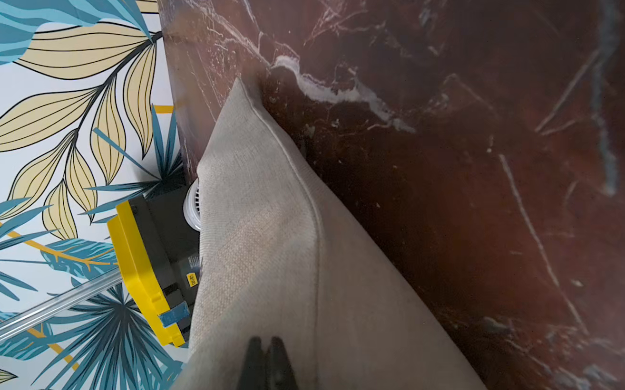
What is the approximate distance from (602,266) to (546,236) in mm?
14

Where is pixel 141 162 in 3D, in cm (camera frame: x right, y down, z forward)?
(-37.2, -6.6, 64.2)

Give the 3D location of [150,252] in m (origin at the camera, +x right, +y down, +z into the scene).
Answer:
(-0.282, 0.092, 0.524)

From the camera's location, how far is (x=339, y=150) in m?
0.20

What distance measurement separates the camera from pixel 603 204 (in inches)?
4.14

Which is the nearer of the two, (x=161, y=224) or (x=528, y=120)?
(x=528, y=120)

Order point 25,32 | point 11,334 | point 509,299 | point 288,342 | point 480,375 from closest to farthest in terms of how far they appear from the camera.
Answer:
point 288,342 < point 509,299 < point 480,375 < point 25,32 < point 11,334

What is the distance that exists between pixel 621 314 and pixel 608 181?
40 mm

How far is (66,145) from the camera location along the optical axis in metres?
0.51

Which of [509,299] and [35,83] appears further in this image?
[35,83]

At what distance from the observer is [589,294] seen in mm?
119

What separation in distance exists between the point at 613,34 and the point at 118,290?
42.19 inches

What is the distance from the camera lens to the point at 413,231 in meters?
0.17

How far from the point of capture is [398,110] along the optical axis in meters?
0.15

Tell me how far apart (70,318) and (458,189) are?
1.05m

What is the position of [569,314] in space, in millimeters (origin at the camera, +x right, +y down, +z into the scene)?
(85, 37, 127)

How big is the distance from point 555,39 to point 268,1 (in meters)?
0.15

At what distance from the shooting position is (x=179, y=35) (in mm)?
369

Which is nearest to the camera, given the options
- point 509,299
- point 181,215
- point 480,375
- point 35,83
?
point 509,299

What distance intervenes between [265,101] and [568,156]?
0.19 metres

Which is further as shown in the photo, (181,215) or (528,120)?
(181,215)

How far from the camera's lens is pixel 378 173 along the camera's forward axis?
176 mm

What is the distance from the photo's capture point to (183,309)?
648 mm
